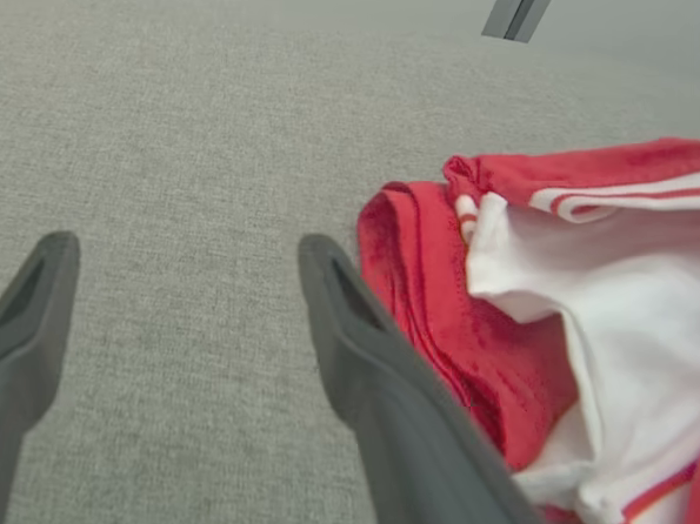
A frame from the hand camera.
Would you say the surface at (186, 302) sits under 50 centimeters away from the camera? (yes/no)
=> Yes.
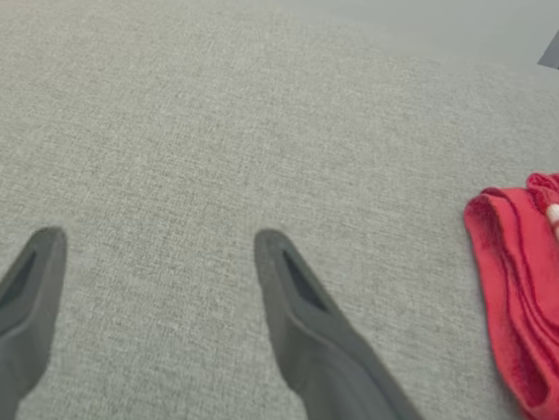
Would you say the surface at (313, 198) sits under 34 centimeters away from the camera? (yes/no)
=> Yes.
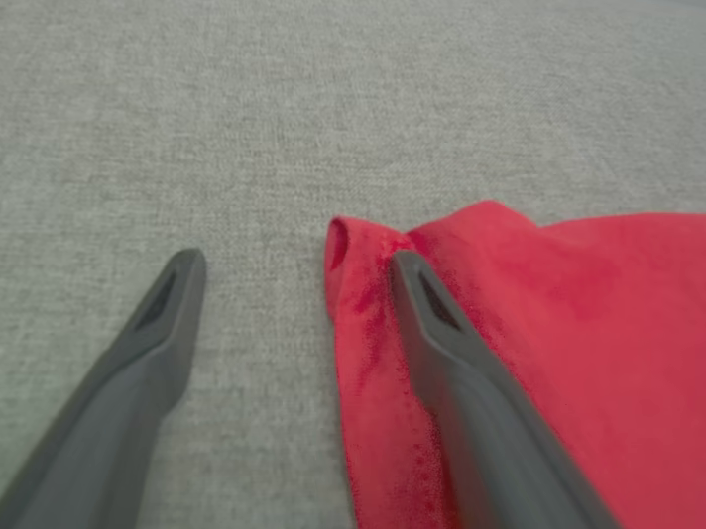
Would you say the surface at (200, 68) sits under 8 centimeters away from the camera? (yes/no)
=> No.
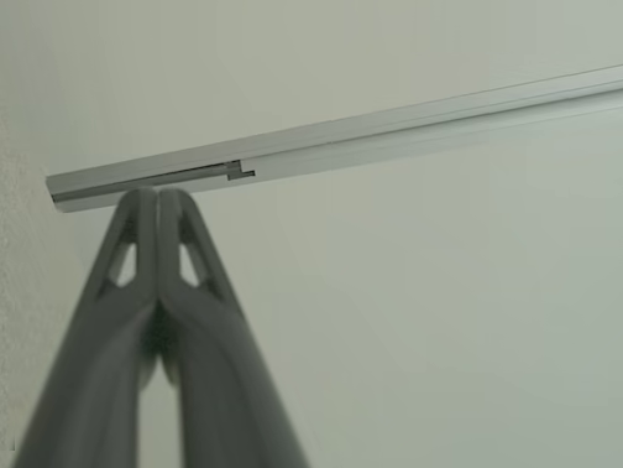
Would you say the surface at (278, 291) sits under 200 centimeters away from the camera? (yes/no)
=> Yes.
